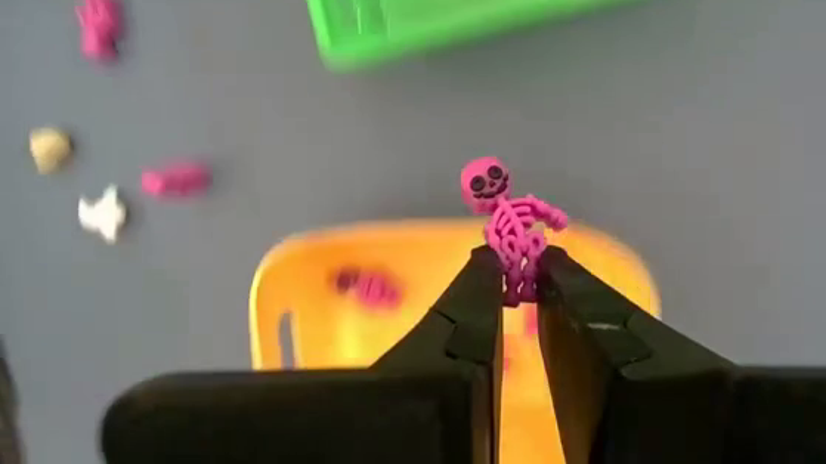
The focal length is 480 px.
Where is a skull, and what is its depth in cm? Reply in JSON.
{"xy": [483, 176], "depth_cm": 11.3}
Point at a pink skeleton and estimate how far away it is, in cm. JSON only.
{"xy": [517, 241], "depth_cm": 10.5}
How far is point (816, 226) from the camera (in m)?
0.203
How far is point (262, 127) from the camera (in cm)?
24.2
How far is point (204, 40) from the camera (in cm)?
24.1
